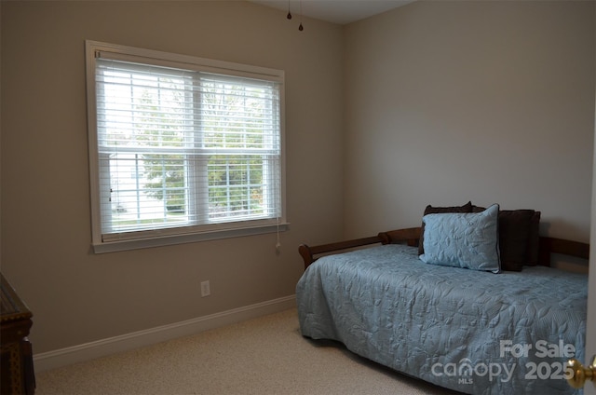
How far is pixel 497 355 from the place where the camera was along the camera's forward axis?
2088 millimetres

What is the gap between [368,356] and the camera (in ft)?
8.86

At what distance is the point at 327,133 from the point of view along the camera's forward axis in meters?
4.04

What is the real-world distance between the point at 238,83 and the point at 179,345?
1.99 meters

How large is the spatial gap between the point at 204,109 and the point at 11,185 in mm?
1337

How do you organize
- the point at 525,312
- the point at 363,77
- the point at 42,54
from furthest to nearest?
the point at 363,77 > the point at 42,54 > the point at 525,312

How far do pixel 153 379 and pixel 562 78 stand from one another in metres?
3.06

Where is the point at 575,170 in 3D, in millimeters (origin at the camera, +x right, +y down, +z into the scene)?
(1681, -160, 2666)

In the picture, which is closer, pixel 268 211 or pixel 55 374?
pixel 55 374

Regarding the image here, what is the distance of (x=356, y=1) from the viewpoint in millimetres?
3484

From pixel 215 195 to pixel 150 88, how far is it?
2.94ft

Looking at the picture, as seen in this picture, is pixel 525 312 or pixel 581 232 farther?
pixel 581 232

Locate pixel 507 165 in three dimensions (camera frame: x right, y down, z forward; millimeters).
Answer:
(1419, -218, 2992)

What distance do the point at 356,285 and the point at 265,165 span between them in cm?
135

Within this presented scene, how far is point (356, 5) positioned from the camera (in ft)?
11.7

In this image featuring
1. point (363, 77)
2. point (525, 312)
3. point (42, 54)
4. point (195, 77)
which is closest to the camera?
point (525, 312)

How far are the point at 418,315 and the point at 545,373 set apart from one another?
658 millimetres

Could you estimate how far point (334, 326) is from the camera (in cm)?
299

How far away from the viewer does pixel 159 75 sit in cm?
305

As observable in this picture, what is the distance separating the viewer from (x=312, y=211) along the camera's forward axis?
3973mm

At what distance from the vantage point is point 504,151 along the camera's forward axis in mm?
3000

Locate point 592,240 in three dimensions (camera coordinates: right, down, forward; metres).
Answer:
(0.62, 0.09, 0.92)
